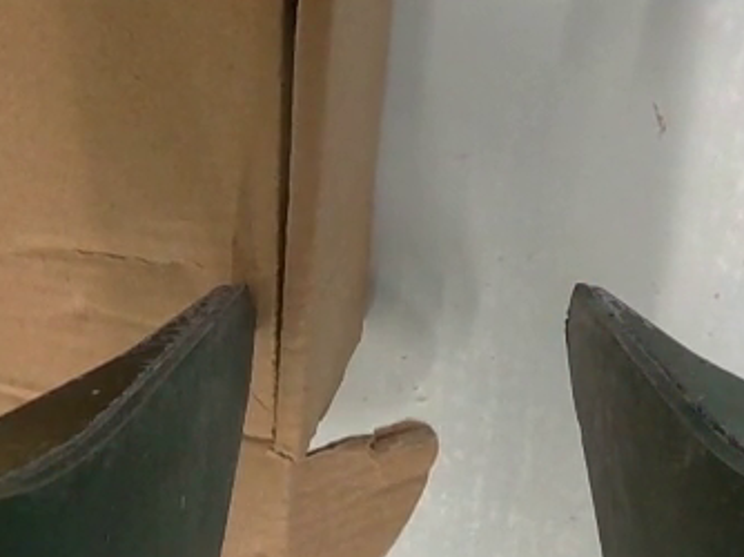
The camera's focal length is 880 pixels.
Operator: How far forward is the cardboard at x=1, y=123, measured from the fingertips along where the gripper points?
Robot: 2.7 centimetres.
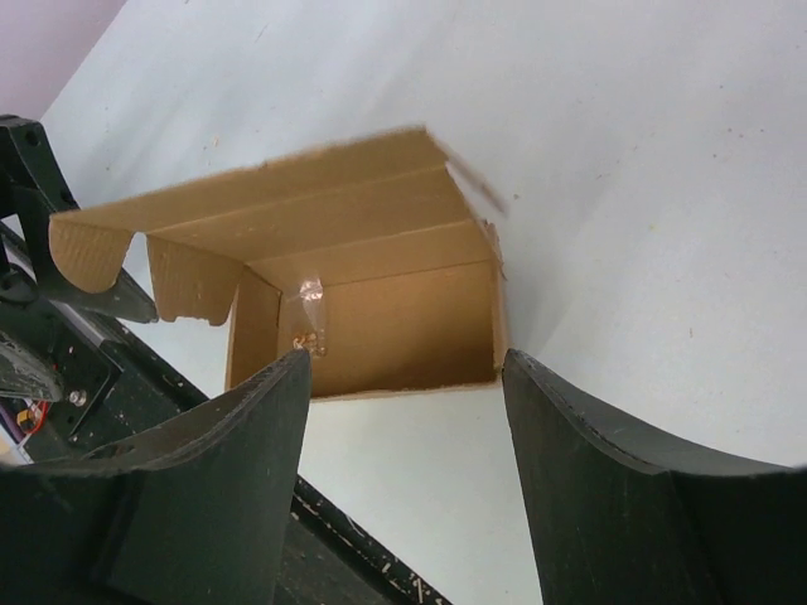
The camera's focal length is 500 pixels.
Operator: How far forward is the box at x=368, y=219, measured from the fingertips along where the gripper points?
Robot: 12.0 centimetres.
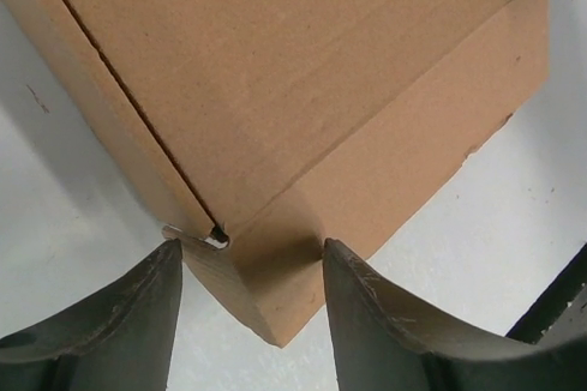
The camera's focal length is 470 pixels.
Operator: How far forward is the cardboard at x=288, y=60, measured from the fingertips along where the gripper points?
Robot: 3.1 centimetres.
